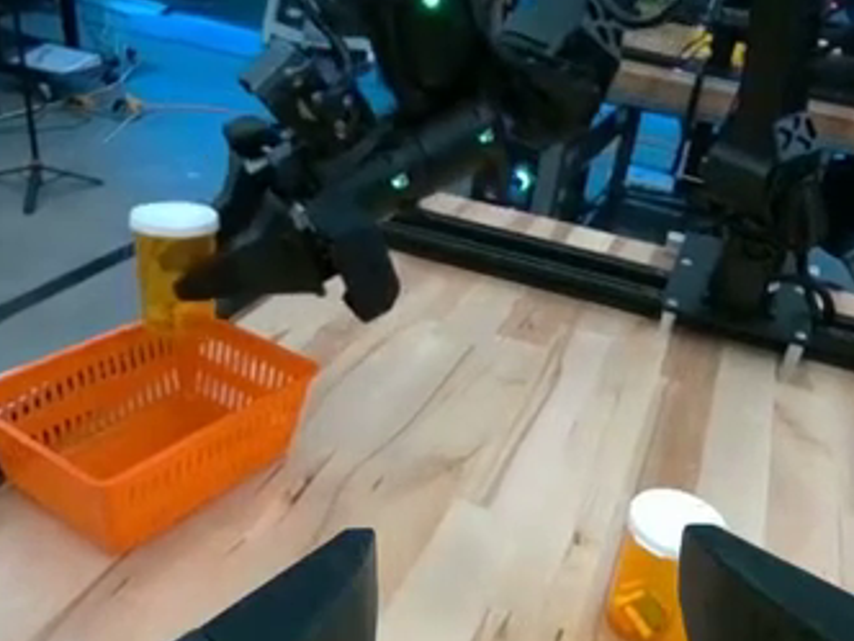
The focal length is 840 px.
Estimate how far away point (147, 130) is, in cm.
355.9
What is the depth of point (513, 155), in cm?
49.7
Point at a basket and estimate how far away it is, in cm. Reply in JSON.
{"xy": [132, 423], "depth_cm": 48.7}
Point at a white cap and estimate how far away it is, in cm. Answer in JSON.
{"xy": [664, 510], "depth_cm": 38.2}
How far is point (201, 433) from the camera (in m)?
0.406
